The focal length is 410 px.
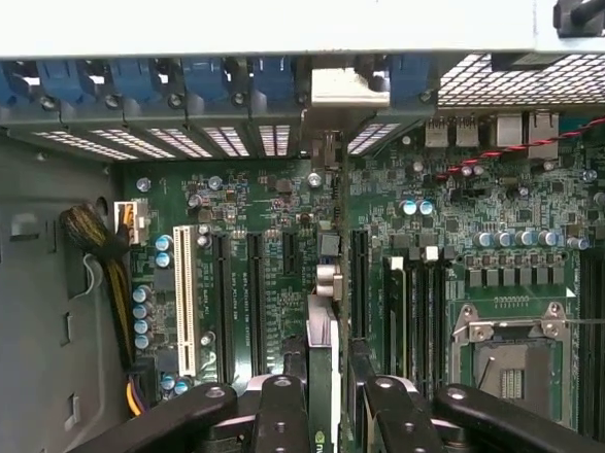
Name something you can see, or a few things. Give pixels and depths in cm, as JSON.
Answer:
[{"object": "gpu", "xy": [322, 371], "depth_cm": 13.3}, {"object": "CPU socket", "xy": [511, 361], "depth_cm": 25.0}]

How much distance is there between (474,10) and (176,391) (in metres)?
0.235

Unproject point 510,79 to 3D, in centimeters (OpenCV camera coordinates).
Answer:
(8.3, -5.9, 16.2)

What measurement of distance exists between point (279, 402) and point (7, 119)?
0.121m

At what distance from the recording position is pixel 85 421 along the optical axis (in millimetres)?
194

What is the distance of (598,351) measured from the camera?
0.833ft

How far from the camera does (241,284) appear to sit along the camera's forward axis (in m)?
0.241

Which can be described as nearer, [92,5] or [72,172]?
[92,5]

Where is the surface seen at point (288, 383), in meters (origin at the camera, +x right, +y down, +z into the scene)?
(-0.004, 0.041, 0.106)

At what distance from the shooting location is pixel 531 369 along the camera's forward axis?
250 millimetres

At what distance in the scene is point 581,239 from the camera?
0.799ft

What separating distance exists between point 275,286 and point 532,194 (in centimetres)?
16.7

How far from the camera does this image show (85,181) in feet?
0.658

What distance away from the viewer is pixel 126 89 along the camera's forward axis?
0.119m

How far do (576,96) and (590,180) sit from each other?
0.273 feet

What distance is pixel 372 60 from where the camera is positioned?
12.1 centimetres

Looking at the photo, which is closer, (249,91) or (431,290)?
(249,91)

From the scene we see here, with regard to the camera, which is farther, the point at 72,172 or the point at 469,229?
the point at 469,229
